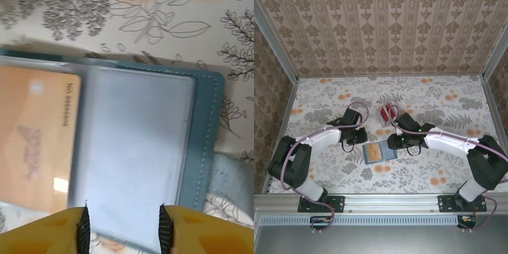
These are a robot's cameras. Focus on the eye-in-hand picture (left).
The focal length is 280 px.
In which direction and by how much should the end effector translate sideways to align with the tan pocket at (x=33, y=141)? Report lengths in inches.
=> left by 2.1 inches
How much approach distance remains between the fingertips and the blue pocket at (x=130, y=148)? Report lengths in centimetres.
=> 7.1 centimetres
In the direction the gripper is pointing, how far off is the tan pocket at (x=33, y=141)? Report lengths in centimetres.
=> 7.9 centimetres
